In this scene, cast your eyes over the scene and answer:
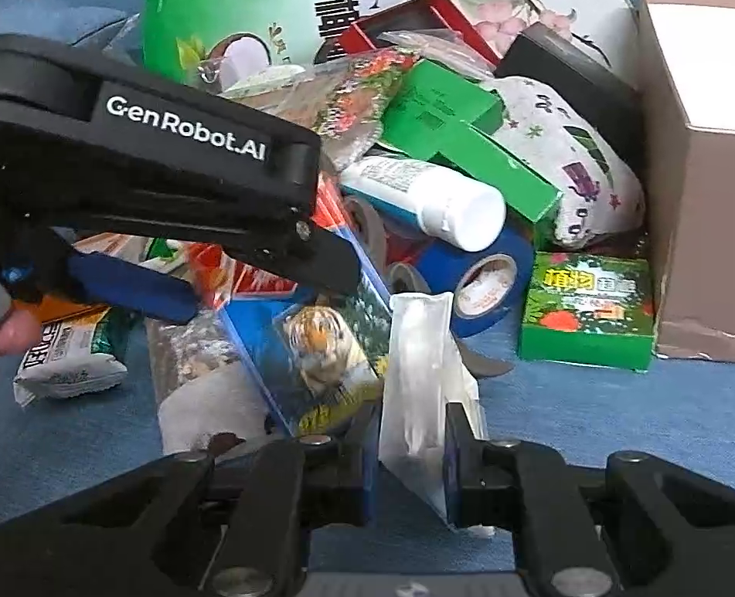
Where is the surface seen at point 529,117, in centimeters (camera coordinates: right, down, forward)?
(8.2, -9.3, 27.7)

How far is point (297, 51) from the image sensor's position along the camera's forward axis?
0.470 meters

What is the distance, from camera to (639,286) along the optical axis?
0.804 ft

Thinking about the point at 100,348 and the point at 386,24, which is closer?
the point at 100,348

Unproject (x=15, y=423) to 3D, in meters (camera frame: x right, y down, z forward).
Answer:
(-0.184, 0.065, 0.254)

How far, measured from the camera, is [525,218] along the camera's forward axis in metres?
0.236

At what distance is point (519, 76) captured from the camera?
12.53 inches

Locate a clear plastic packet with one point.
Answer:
(421,370)

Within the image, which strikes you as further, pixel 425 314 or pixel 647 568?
pixel 425 314

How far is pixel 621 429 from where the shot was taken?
0.652 feet

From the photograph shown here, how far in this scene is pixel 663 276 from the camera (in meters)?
0.209

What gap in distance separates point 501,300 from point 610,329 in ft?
0.176

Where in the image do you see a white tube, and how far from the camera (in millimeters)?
(437, 200), 219 millimeters

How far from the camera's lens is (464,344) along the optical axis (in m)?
0.252

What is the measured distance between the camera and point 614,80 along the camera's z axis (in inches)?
13.40

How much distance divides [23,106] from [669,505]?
0.116 metres

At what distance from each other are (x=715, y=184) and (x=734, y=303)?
0.056 metres

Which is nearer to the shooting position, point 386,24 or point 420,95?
point 420,95

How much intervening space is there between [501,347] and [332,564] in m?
0.122
